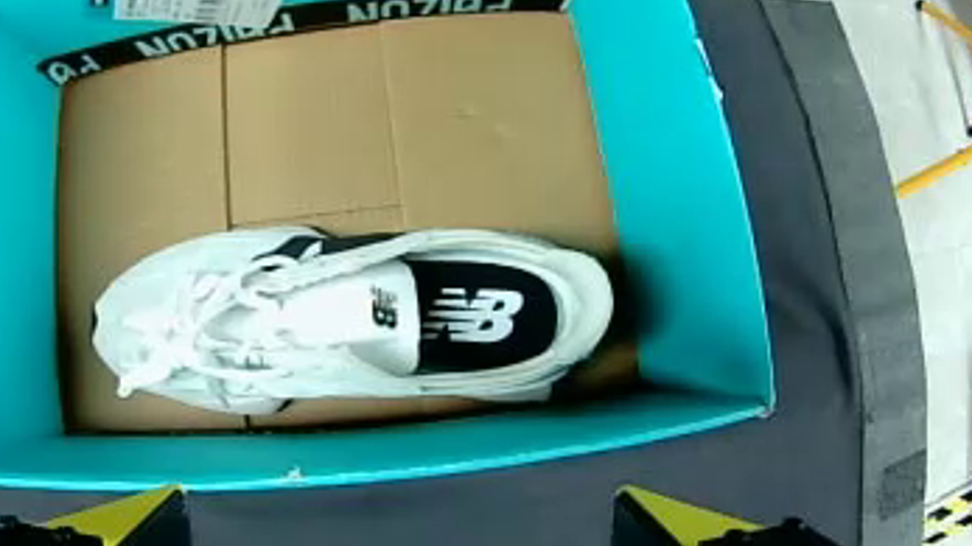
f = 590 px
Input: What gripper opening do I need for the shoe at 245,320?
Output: Approx. 3.0 in
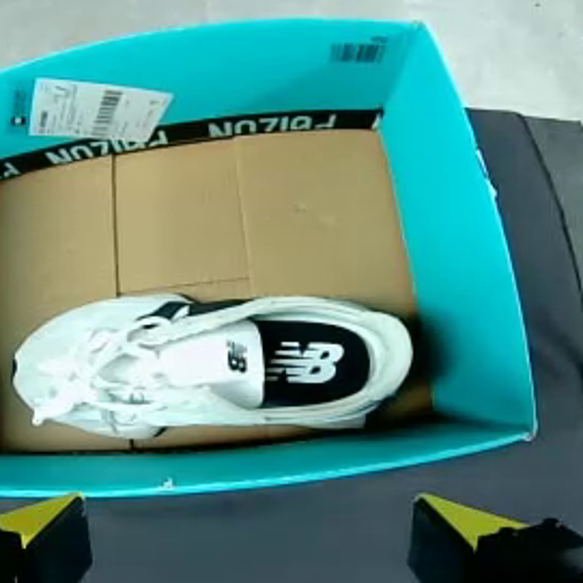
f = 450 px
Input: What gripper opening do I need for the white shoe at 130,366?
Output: Approx. 3.0 in
